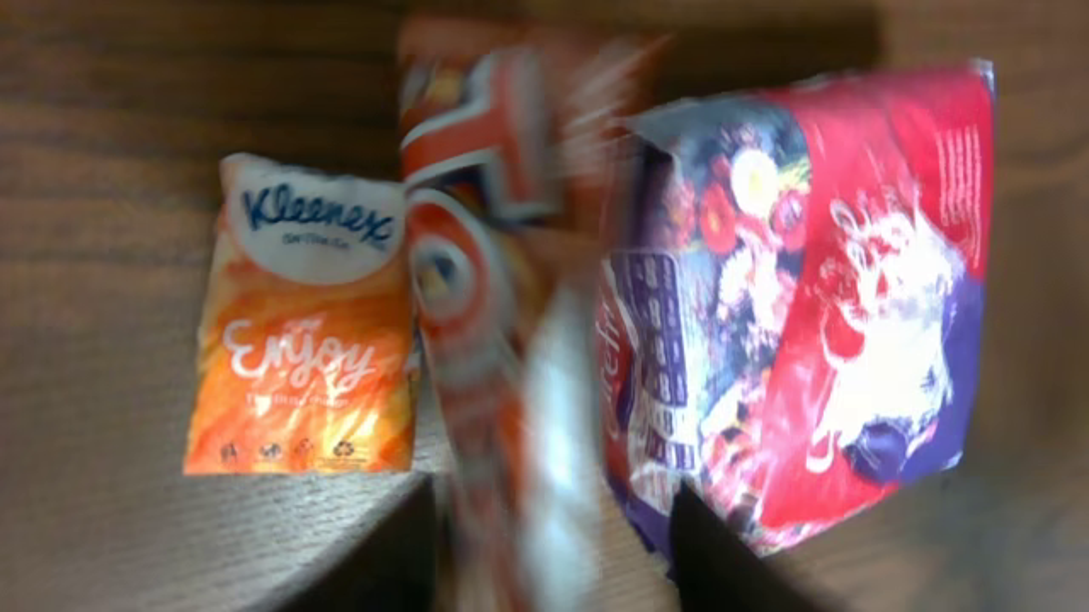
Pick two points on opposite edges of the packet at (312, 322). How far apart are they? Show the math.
Actual span ≈ 6.9 cm
Edges: (296, 471), (329, 176)
Span in pixels = √((329 − 296)² + (471 − 176)²) = 297 px
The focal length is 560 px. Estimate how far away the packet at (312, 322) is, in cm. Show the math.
Depth = focal length × actual span / span in pixels = 560 × 6.9 / 297 = 13.0 cm
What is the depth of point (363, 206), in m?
0.125
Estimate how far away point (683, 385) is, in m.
0.129
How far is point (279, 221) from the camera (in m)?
0.121
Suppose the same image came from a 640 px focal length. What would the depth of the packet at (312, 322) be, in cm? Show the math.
Depth = focal length × actual span / span in pixels = 640 × 6.9 / 297 = 14.9 cm
